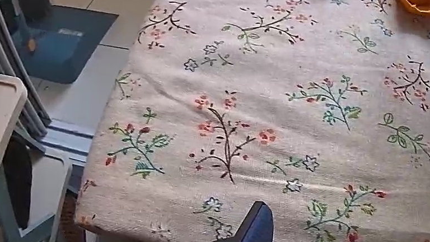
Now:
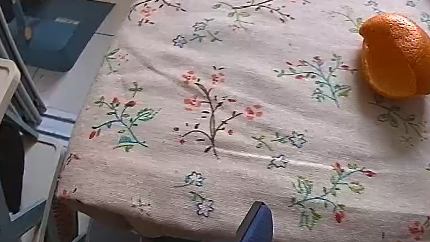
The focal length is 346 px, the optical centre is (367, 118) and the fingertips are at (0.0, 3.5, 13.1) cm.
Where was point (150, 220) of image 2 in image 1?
out of view
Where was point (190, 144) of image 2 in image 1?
[206, 170]
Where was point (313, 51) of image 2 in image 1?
[323, 73]
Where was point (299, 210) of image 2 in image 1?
[315, 232]
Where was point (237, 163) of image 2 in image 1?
[253, 188]
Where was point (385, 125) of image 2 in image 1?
[395, 146]
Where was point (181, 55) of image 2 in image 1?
[193, 80]
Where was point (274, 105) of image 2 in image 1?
[286, 129]
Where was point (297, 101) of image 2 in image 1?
[309, 124]
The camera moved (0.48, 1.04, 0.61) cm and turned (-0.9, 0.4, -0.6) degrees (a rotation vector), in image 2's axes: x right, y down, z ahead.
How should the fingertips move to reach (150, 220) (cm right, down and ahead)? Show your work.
Match in image 1: out of view, so can't triangulate
Estimated depth ~ 13.2 cm
Right of the camera ~ -10.0 cm
Down from the camera ~ 4.7 cm
From the fingertips = (right, down, depth) - fingertips = (-10.0, 4.7, 13.2) - (0.0, 3.5, 13.1) = (-10.0, 1.2, 0.1) cm
Would closing now pinch that exact spot? no
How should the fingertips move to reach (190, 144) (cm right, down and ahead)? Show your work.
Match in image 1: (206, 170)
Lens distortion: too large to triangulate
Estimated depth ~ 15.9 cm
Right of the camera ~ -9.0 cm
Down from the camera ~ 1.3 cm
From the fingertips = (right, down, depth) - fingertips = (-9.0, 1.3, 15.9) - (0.0, 3.5, 13.1) = (-9.0, -2.2, 2.8) cm
Would closing now pinch that exact spot? no
